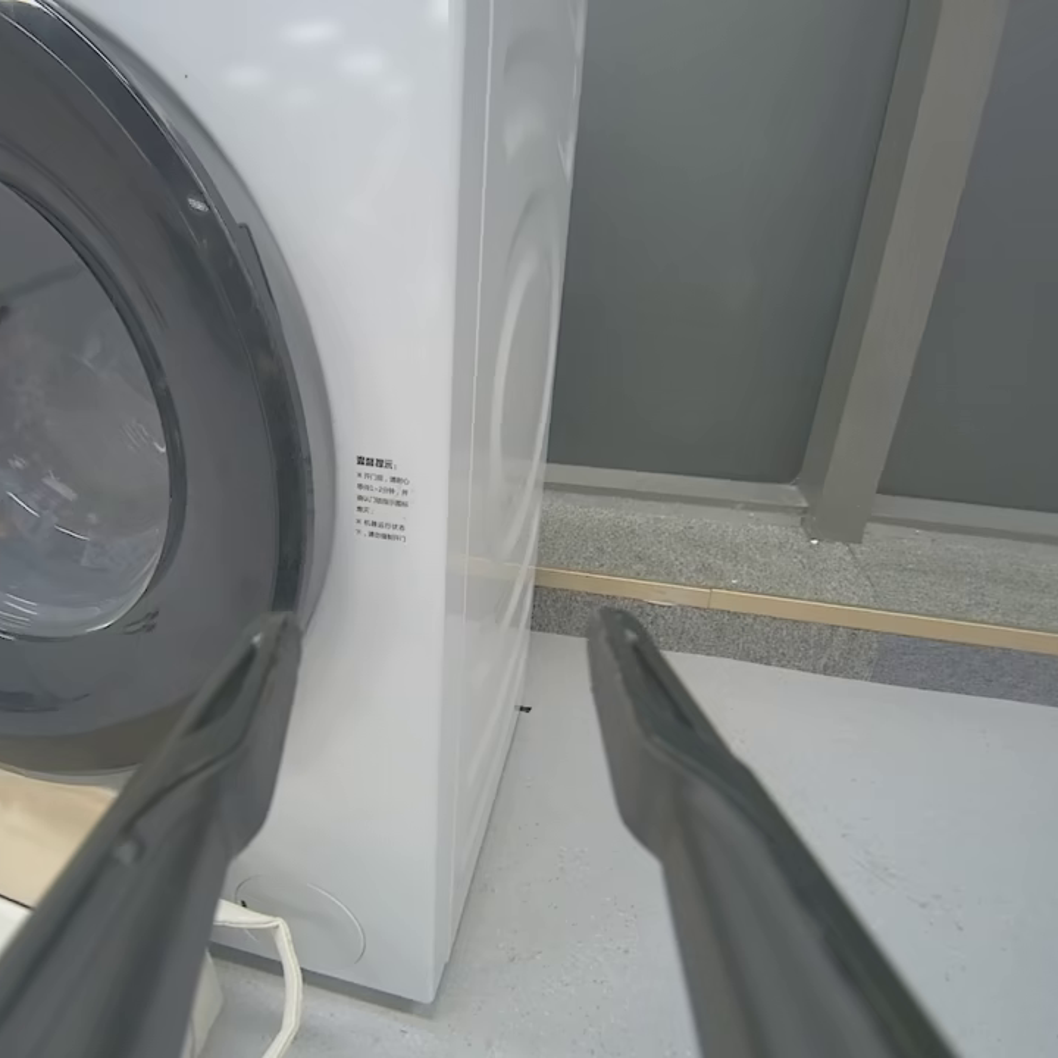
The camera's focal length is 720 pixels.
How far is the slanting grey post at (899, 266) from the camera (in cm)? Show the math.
Actual size ≈ 12.1 cm
Opposite edges: (853, 256), (939, 276)
Apparent size = √((939 − 853)² + (276 − 256)²) = 88 px
Distance from the camera = focal length × actual size ÷ apparent size = 720 × 12.1 ÷ 88 = 99.0 cm
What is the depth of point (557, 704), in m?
0.967
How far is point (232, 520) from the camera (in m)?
0.396
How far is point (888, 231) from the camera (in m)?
1.024
